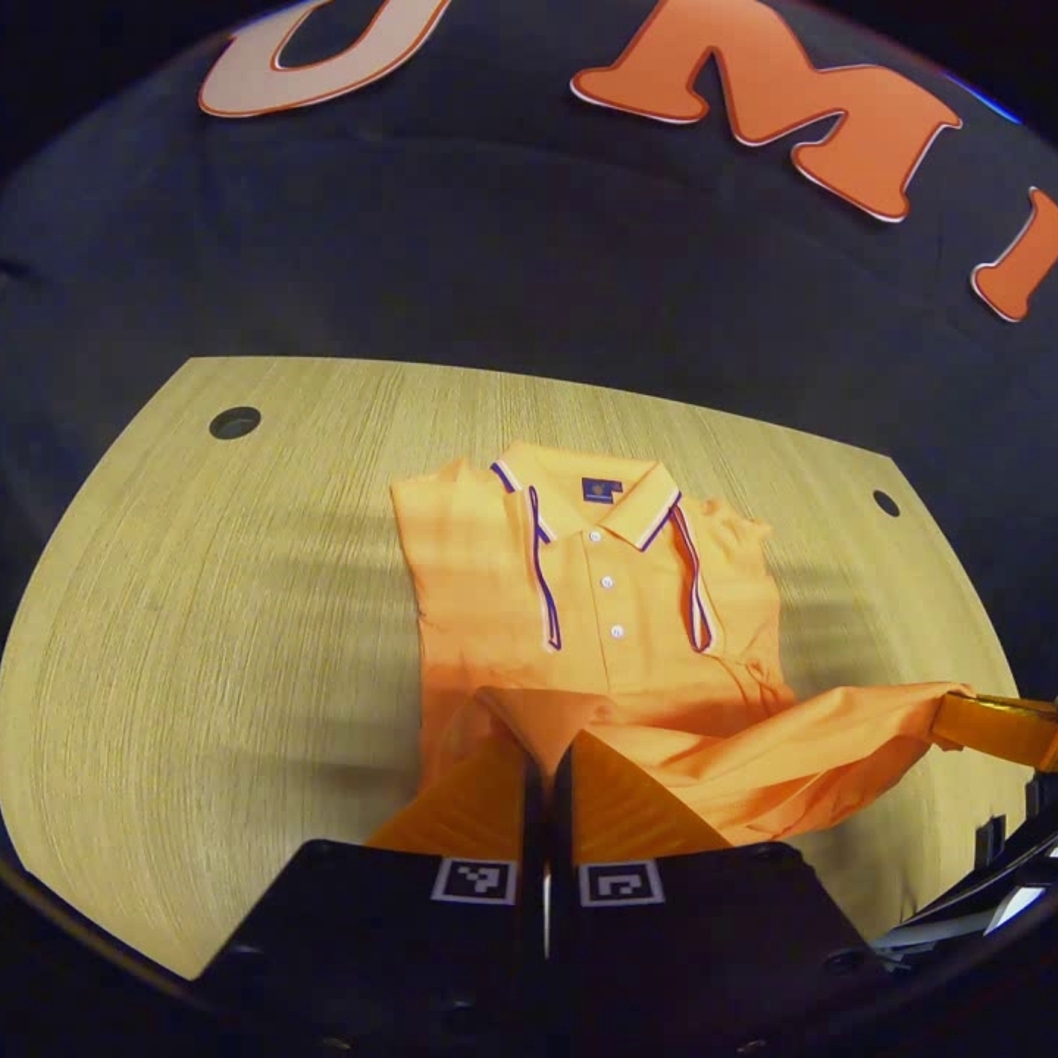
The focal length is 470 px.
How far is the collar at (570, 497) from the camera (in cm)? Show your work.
Real size ~ 15.4 cm
Edges: (507, 488), (670, 512)
Size in the image = sqrt((670 - 507)**2 + (512 - 488)**2) = 165 px
Depth = focal length * real size / size in the image = 470 * 15.4 / 165 = 43.9 cm
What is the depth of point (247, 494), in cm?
35.7
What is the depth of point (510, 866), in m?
0.067
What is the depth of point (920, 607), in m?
0.435
